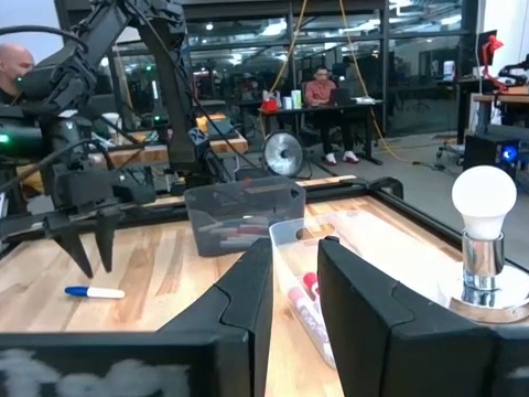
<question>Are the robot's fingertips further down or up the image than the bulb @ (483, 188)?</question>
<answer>In the image, the robot's fingertips appear further down.</answer>
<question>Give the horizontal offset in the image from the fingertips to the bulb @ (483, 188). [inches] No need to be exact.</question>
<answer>Roughly 8 in right.</answer>
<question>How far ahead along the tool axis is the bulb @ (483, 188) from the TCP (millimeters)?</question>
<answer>About 242 mm along the axis.</answer>
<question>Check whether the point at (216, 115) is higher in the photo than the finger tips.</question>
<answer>Yes.</answer>
